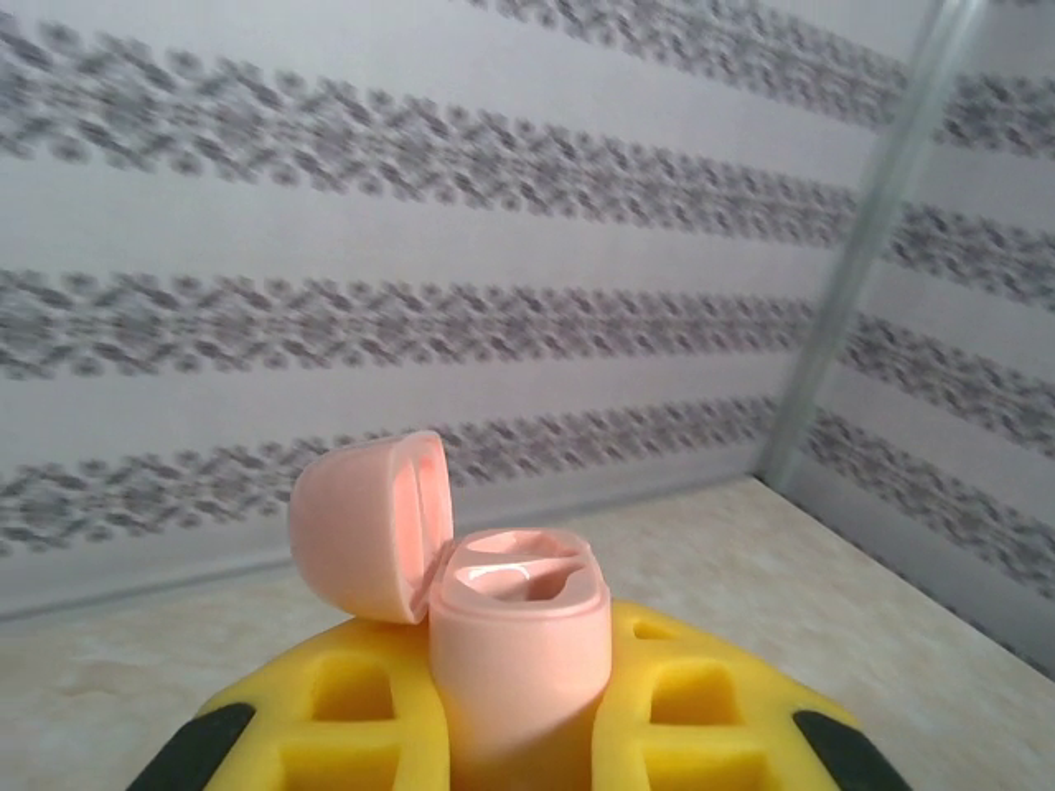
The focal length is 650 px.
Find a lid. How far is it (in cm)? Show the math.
Position in the image: (371, 518)
Opposite edges: (370, 442), (370, 617)
Size in pixels = 617 - 442 = 175 px
Actual size: about 1.9 cm
Distance = focal length * actual size / size in pixels = 650 * 1.9 / 175 = 7.1 cm
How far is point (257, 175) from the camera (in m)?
0.42
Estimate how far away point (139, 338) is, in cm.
42.7
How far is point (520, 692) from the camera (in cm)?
6.3
